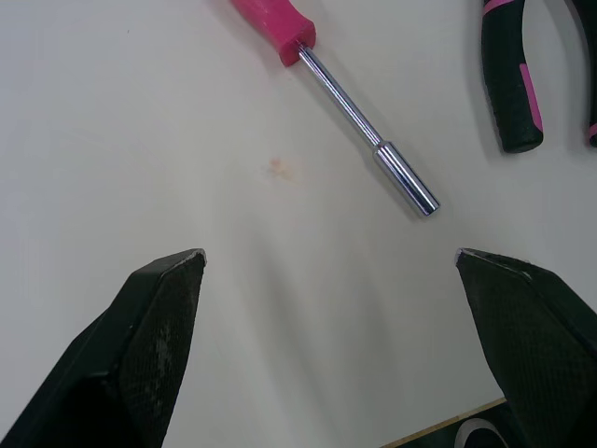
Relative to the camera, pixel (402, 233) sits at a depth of 14.9 cm.
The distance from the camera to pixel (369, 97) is 15.6 cm.
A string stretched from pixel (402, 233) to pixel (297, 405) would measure 8.1 cm.
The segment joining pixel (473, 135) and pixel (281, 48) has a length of 8.7 cm.
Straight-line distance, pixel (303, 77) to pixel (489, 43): 7.6 cm.
